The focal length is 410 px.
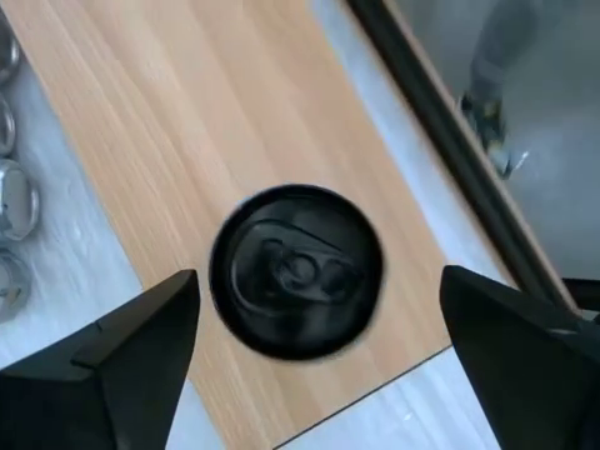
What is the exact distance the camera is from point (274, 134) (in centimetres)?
28.5

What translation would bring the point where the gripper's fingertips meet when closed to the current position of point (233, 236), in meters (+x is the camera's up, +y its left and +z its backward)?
(0.015, 0.026, -0.016)

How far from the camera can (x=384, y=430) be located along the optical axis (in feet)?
1.055

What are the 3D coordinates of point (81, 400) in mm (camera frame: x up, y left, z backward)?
(-24, 30, -54)

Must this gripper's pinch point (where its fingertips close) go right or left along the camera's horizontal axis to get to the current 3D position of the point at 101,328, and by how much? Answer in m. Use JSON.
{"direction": "left", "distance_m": 0.041}

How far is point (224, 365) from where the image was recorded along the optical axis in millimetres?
268

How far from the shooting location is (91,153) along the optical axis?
26.9 cm

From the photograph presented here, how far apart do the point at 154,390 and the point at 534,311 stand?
7.4 cm

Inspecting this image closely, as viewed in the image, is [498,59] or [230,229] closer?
[230,229]

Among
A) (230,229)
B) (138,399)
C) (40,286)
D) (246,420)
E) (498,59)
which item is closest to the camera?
(138,399)

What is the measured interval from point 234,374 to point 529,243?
25.4cm

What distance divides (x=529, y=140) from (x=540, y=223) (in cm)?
25.9

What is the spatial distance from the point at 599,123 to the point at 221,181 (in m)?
1.483

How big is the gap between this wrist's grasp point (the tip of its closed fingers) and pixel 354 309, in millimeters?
23

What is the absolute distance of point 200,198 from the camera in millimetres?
275

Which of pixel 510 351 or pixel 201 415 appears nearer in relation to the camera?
pixel 510 351

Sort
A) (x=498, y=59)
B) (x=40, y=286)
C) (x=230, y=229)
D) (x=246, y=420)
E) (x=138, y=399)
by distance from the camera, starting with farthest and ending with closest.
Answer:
(x=498, y=59)
(x=40, y=286)
(x=246, y=420)
(x=230, y=229)
(x=138, y=399)

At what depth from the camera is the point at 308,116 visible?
289mm

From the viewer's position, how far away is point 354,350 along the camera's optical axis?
0.918 ft

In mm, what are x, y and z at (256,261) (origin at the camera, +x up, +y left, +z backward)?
(-11, 13, -125)

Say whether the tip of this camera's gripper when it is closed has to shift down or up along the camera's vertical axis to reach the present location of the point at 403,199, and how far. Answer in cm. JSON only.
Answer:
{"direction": "up", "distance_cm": 3.7}

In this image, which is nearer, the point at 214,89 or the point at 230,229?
the point at 230,229

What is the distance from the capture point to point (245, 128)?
28.3 cm

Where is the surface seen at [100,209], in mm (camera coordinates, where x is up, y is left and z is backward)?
(12, 156, -310)

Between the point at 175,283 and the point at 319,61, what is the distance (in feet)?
0.795

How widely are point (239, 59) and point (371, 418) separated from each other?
11.39 inches

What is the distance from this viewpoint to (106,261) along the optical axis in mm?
307
